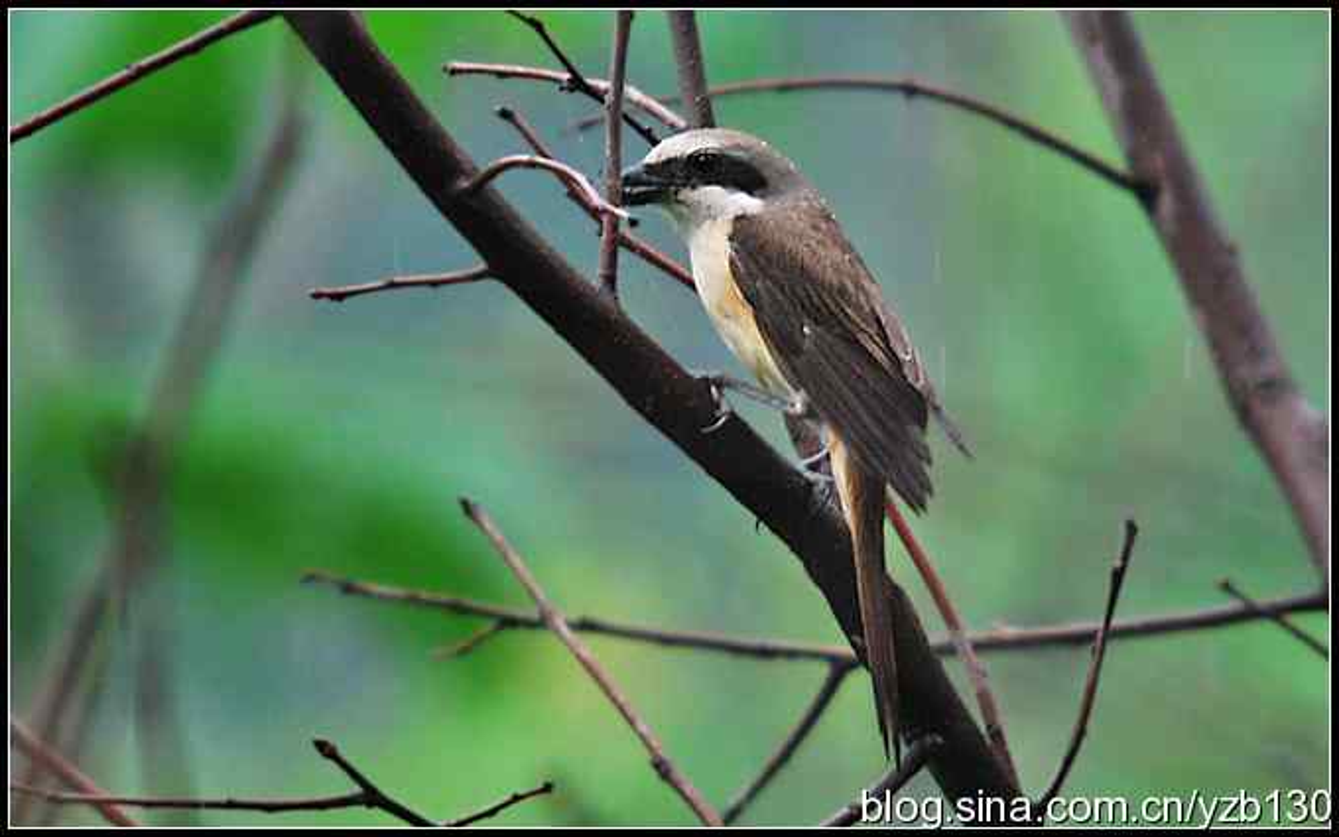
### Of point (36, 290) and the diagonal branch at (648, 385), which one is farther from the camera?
Point (36, 290)

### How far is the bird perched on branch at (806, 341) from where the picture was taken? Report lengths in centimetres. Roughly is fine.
78cm

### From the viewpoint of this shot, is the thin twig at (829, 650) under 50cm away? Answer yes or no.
No

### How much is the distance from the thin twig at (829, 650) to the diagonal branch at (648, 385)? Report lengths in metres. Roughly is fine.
0.19m

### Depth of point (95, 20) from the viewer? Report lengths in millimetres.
1021mm

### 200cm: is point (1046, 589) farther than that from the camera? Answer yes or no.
No

